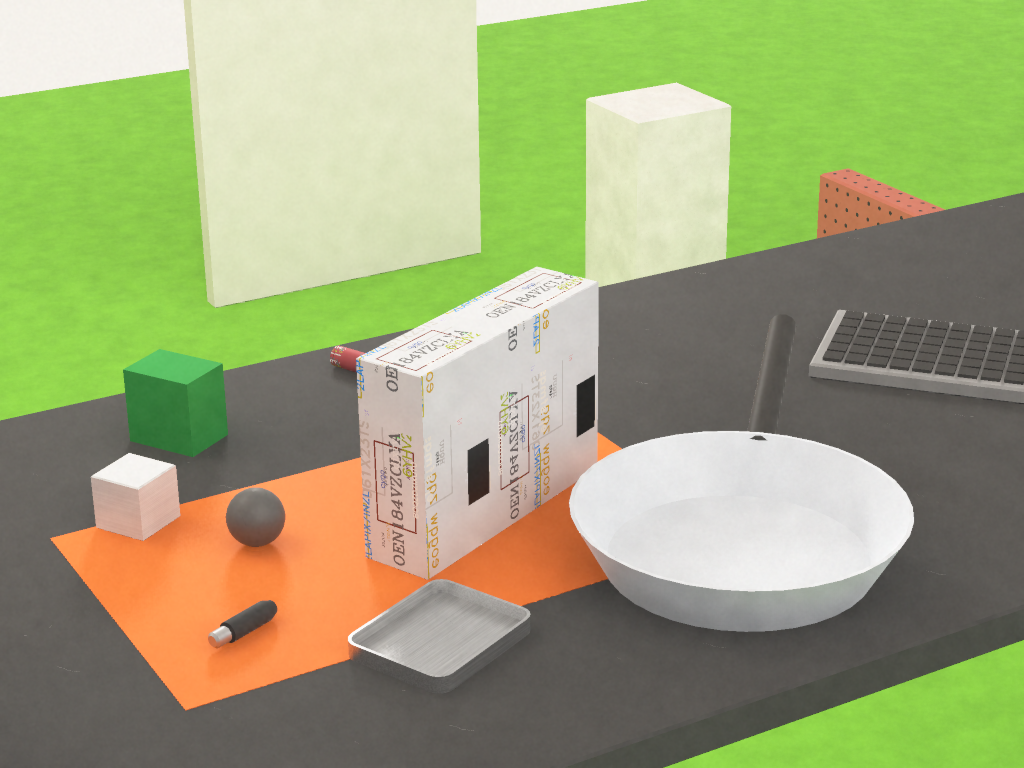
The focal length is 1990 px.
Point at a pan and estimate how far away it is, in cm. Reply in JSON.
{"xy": [742, 519], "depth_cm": 146.6}
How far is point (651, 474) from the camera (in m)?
1.488
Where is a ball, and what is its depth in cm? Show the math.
Location: (255, 517)
Edge pixels: (256, 487), (256, 546)
Apparent span = 546 − 487 = 59 px
Real span ≈ 4.2 cm
Distance = focal length × real span ÷ apparent span = 1990 × 4.2 ÷ 59 = 141.7 cm
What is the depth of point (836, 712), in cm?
289.8
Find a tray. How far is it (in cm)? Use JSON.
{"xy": [439, 635], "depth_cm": 132.5}
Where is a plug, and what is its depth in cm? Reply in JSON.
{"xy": [243, 623], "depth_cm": 132.4}
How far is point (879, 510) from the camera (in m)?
1.428
